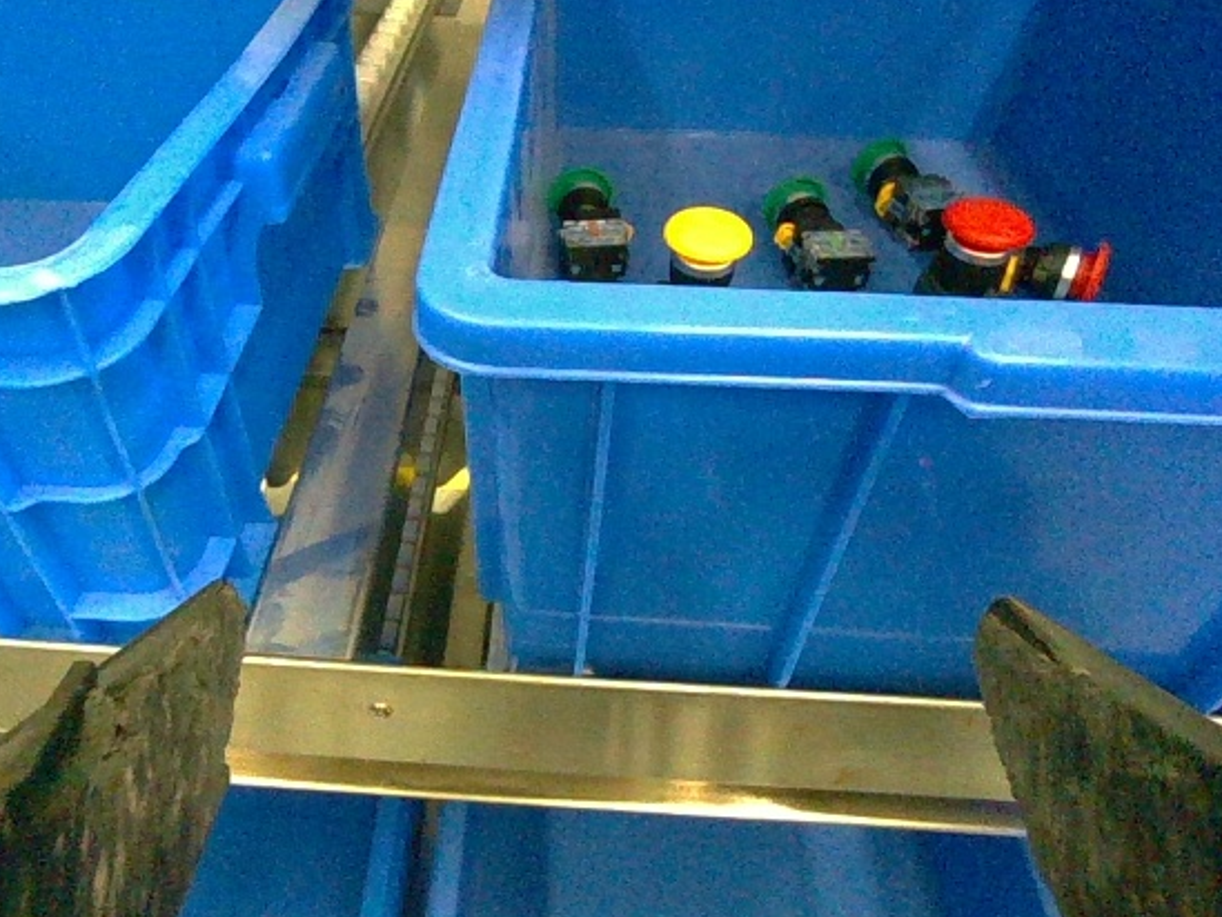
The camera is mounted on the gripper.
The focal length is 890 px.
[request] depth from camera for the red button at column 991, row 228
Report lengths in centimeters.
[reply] 45.4
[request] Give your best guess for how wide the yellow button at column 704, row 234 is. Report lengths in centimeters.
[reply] 4.3
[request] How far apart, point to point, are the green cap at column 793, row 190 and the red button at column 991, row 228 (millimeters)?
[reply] 117
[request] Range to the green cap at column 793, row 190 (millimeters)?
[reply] 531
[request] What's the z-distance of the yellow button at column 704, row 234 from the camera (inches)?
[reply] 17.1
